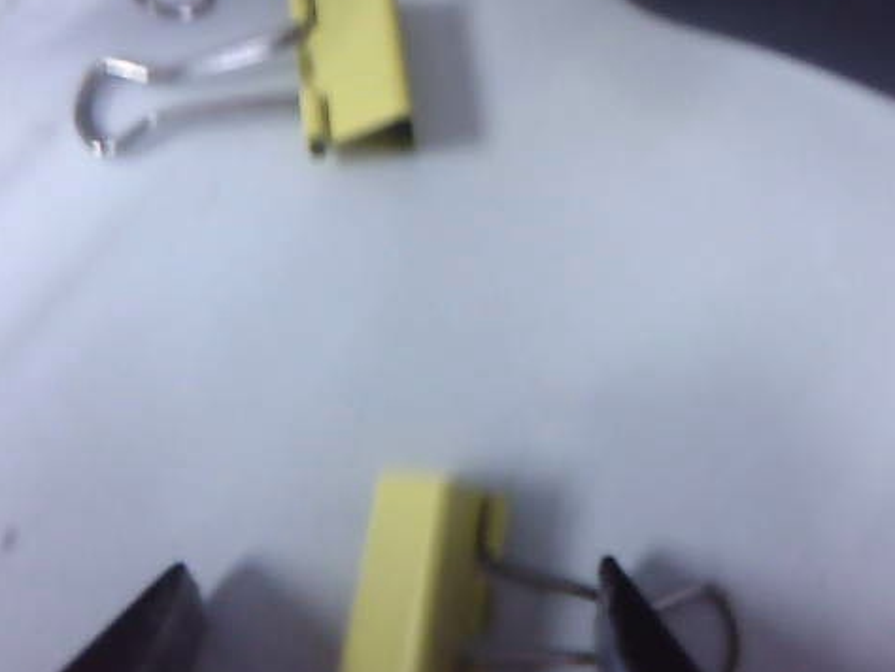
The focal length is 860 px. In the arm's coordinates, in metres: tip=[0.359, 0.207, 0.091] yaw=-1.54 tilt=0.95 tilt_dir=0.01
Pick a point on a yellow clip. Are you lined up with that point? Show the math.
Yellow clip: pixel (414, 591)
Where the gripper would land if lowered vertically: (404, 572)
Gap right in the image ≈ 0.002 m
Gap up in the image ≈ -0.002 m
Image right, in the arm's axes = (cos(yaw), sin(yaw)) = (cos(-1.54), sin(-1.54)) = (0.031, -1.000)
Image up, in the arm's axes = (-sin(yaw), cos(yaw)) = (1.000, 0.031)
Move = gap right × image right + gap up × image up = 0.002 × (0.031, -1.000) + (-0.002) × (1.000, 0.031) = (-0.002, -0.002) m
Goal = tip + move = (0.359, 0.207) + (-0.002, -0.002) = (0.357, 0.205) m
Distance to move = √((-0.002)² + (-0.002)²) = 0.003 m
Lined up (within 0.02 m)? 0.003 < 0.02, so yes
